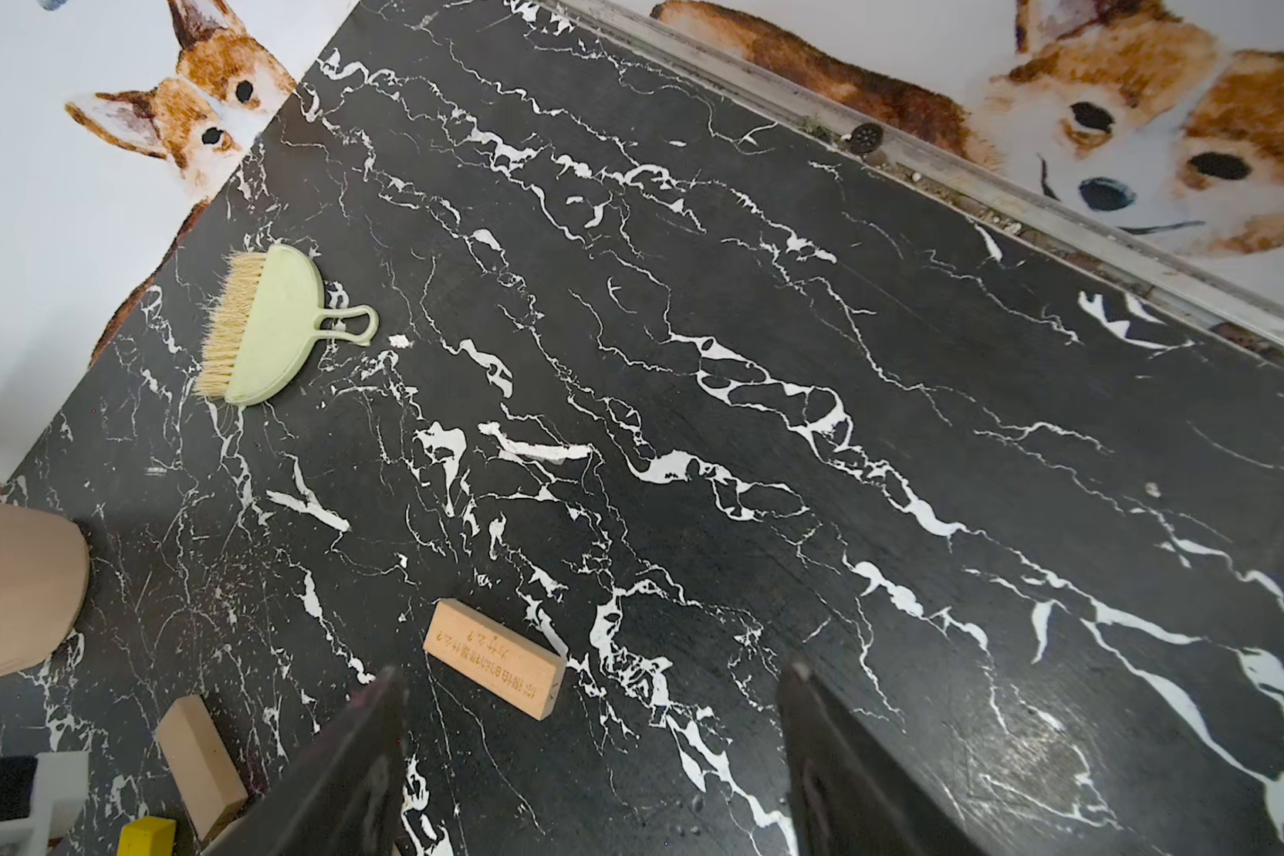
In real life, the tan block at pixel (482, 648) is about 3.0 inches long.
The depth of the tan block at pixel (482, 648) is 10.4 inches.
Looking through the camera, the brush at pixel (272, 310) is about 15.4 inches away.
